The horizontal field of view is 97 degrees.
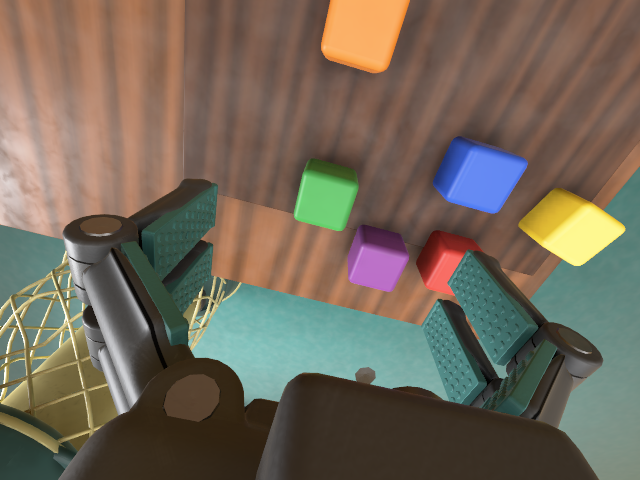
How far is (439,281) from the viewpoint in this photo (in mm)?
365

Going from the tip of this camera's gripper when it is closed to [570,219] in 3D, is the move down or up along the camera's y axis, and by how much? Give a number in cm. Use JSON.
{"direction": "up", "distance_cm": 3.4}

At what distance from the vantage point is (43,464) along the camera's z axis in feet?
1.583

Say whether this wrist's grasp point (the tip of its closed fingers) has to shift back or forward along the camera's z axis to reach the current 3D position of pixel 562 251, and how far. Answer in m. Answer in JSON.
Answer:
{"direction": "forward", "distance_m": 0.198}

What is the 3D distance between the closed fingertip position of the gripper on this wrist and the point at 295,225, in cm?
28.1

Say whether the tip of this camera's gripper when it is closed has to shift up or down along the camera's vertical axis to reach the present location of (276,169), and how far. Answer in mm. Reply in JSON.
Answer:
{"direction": "up", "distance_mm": 102}

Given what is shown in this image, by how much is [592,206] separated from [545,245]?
0.059 metres

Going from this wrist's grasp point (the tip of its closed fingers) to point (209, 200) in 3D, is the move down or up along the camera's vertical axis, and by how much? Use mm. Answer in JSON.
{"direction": "up", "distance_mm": 27}

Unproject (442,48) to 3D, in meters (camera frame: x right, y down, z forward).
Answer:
(0.126, -0.198, 0.292)

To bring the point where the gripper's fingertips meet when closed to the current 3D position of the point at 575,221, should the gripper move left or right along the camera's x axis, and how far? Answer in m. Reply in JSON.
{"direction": "right", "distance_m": 0.279}

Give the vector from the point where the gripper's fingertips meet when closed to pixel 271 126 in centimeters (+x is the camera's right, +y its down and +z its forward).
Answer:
(-6.4, -14.7, 20.4)

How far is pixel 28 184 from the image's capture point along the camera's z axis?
16.01 inches

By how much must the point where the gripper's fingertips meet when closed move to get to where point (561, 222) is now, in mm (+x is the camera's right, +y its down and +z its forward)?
(271, -31, 189)

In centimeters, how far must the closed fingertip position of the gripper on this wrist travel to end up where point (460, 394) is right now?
7.4

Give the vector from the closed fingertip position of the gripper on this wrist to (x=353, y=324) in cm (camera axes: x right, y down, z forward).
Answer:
(17.3, 43.9, 137.4)

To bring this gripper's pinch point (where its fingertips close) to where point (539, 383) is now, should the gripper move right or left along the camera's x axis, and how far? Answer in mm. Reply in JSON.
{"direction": "right", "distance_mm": 47}

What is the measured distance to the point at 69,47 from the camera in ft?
1.049

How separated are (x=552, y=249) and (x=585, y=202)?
6.0 cm

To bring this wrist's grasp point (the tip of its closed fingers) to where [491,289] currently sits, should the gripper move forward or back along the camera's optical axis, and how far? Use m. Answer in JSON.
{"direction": "back", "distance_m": 0.028}

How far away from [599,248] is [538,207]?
0.076 meters
